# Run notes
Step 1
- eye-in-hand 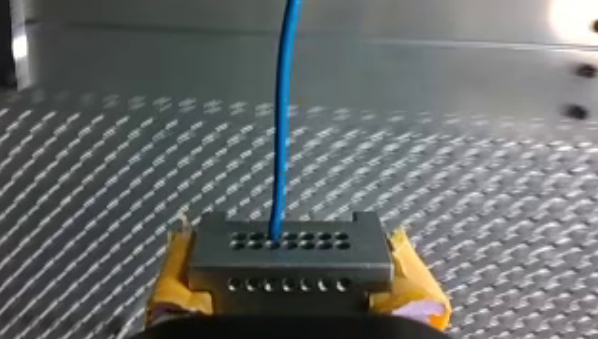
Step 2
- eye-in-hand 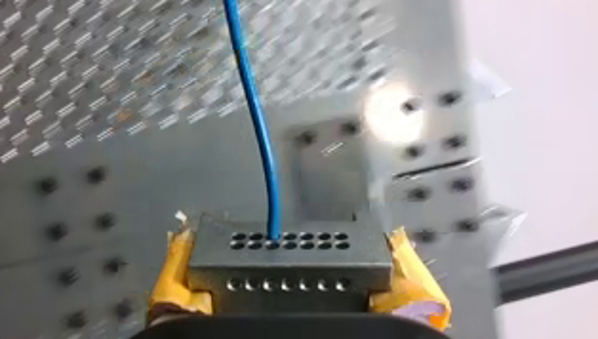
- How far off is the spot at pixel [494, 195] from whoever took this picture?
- 451 millimetres
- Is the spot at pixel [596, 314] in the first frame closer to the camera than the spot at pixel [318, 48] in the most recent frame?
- no
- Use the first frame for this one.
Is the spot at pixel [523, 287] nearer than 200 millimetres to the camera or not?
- no
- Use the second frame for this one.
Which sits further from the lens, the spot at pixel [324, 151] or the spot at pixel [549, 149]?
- the spot at pixel [549, 149]
